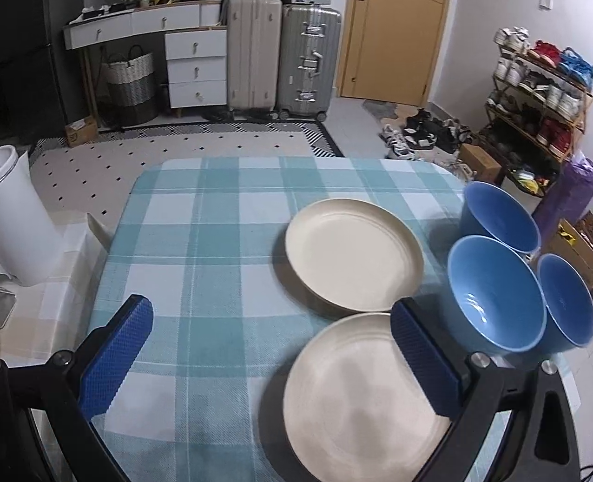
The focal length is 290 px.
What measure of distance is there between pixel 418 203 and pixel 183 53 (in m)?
1.777

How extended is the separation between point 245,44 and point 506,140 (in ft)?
6.780

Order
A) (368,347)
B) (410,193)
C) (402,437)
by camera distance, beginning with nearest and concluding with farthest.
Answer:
(402,437) < (368,347) < (410,193)

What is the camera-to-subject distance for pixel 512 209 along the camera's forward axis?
47.8 cm

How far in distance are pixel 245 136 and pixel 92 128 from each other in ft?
3.801

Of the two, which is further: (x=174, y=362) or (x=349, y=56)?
(x=349, y=56)

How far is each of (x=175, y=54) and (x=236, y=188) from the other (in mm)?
1604

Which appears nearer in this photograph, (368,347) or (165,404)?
(165,404)

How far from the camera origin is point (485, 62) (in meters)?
1.807

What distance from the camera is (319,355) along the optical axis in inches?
12.87

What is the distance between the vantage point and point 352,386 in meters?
0.316

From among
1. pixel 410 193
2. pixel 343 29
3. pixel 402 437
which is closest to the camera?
pixel 402 437

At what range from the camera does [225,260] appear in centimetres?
43.2

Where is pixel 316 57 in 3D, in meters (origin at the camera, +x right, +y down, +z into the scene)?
(0.165, -1.252, 1.666)

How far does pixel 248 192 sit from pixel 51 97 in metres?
1.884

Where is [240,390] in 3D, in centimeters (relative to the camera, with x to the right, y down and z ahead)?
(-6.3, 18.1, 30.3)

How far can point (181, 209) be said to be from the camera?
19.48 inches

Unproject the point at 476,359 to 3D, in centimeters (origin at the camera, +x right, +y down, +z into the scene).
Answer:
(5.7, 3.8, 7.1)

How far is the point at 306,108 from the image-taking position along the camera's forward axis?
1.971 meters

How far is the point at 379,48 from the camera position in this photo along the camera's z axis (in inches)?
86.01

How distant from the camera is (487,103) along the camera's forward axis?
1.641 metres

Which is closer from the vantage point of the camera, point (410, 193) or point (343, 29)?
point (410, 193)

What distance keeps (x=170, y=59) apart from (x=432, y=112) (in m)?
2.691
